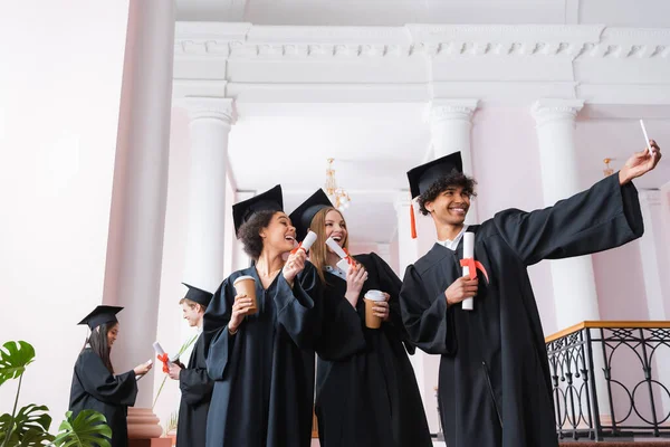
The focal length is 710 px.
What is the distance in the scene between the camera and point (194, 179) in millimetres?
9781

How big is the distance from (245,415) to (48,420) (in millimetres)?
982

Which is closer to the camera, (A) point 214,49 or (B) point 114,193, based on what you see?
(B) point 114,193

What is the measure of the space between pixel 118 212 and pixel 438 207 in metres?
2.14

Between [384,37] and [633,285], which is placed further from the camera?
[633,285]

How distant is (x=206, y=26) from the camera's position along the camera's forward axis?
1008 centimetres

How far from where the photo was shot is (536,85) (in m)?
10.4

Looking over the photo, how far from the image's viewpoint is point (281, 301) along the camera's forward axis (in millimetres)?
3518

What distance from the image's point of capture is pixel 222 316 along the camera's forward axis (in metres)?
3.75

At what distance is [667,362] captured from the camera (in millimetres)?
13484

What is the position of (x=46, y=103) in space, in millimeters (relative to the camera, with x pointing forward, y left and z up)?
(4711, 1911, 795)

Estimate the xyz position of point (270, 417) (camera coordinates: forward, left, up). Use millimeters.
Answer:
(3422, 309, -932)

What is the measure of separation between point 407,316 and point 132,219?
82.2 inches

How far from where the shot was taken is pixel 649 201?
1423 centimetres

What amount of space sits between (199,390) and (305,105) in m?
6.13

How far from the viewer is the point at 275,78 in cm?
1034

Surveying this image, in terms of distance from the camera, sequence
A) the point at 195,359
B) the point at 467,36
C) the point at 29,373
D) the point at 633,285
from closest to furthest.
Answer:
the point at 29,373, the point at 195,359, the point at 467,36, the point at 633,285

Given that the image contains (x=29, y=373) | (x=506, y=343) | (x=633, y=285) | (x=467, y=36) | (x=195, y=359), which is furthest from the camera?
(x=633, y=285)

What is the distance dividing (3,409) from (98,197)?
1.38m

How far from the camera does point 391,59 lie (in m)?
10.4

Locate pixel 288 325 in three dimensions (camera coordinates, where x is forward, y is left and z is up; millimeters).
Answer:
(3451, 225, -496)

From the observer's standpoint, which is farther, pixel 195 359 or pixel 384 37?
pixel 384 37

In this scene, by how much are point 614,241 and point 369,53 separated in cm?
780
